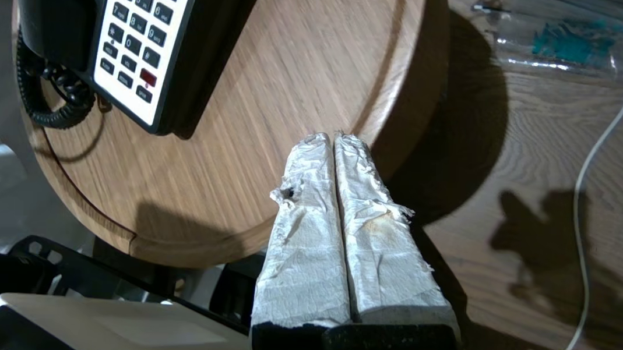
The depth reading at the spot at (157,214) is 30.6 centimeters.
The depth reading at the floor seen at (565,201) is 68.6 centimeters.
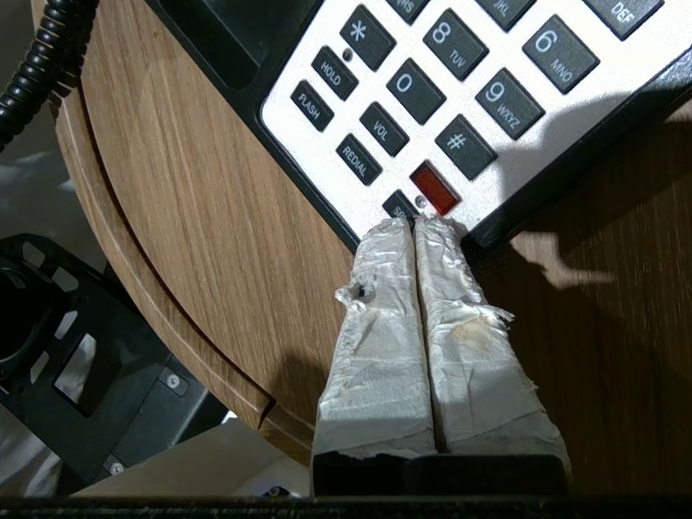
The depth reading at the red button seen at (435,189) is 12.7 centimeters.
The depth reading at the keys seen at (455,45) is 11.2 centimeters.
